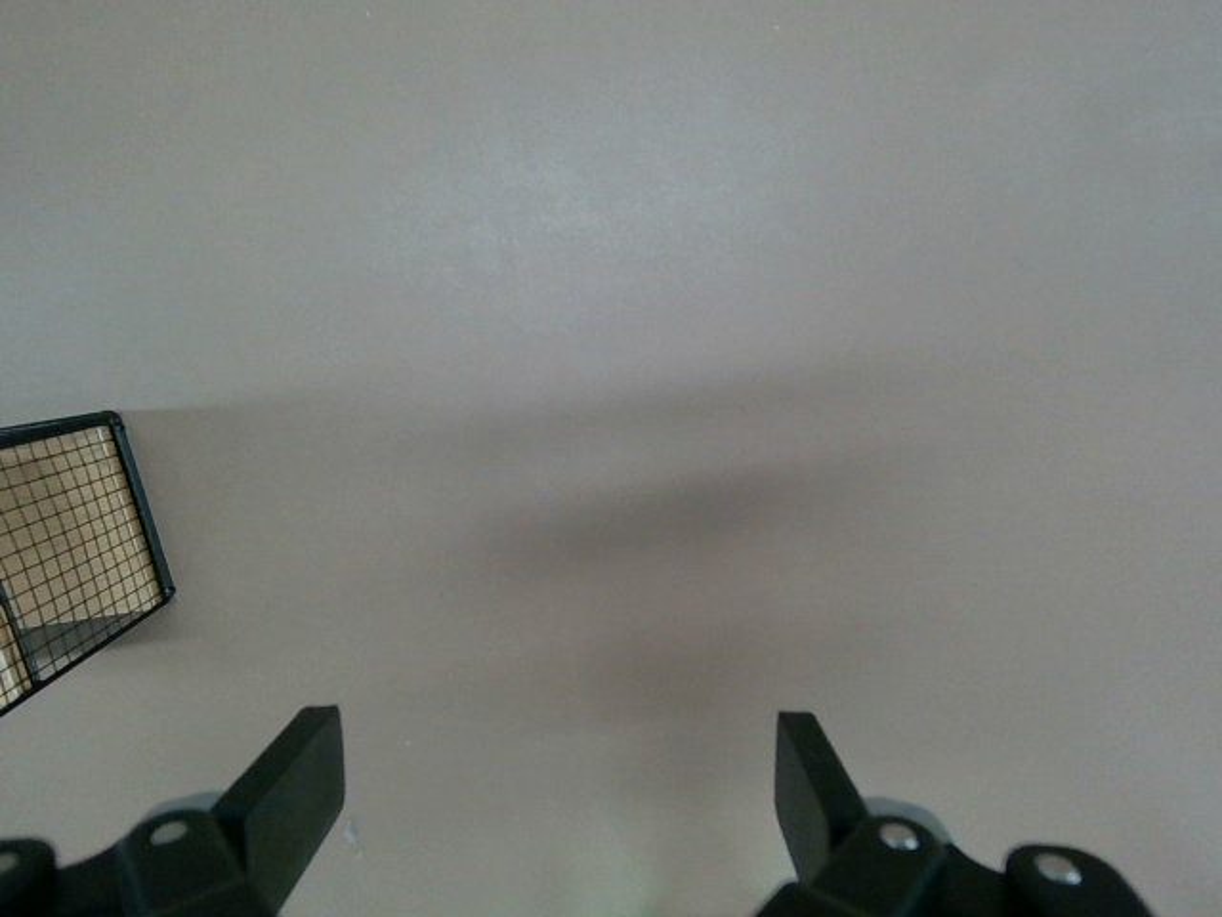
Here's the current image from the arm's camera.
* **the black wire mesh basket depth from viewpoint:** 0.553 meters
